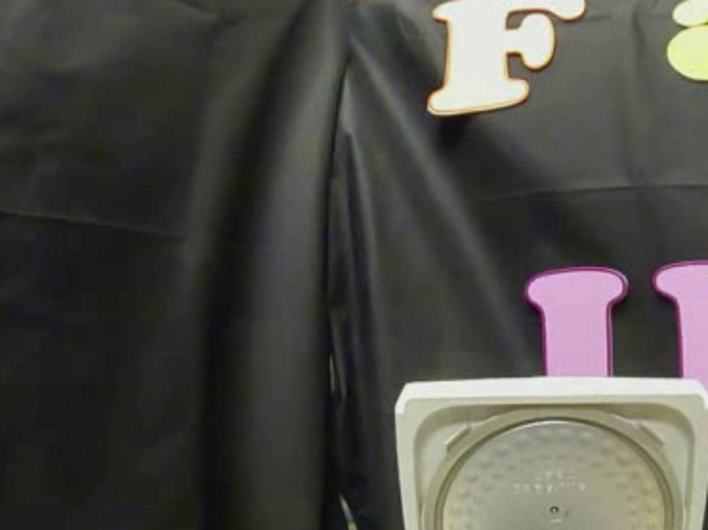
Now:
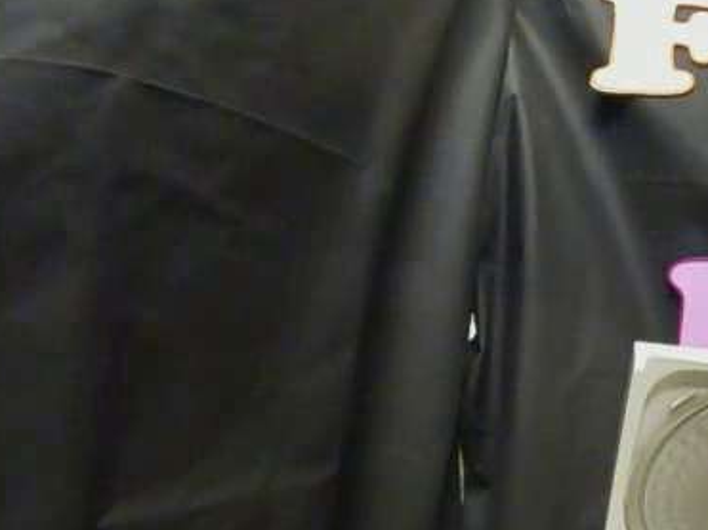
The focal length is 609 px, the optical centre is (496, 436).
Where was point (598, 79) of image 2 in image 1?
[434, 102]
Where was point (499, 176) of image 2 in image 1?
[341, 218]
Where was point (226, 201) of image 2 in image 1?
[36, 299]
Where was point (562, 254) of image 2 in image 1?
[410, 287]
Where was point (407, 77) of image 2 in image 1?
[221, 138]
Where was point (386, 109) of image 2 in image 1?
[200, 175]
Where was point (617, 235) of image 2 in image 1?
[470, 259]
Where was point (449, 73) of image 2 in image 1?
[277, 123]
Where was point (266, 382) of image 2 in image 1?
[105, 459]
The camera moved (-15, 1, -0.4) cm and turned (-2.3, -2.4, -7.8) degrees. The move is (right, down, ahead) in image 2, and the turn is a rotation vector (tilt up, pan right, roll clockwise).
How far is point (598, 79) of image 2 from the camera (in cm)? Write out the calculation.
Same point in image 1: (434, 102)
Lens distortion: too large to triangulate
Estimated depth ≈ 86.6 cm
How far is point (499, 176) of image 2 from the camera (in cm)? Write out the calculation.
Same point in image 1: (341, 218)
Lens distortion: too large to triangulate
Estimated depth ≈ 85.0 cm
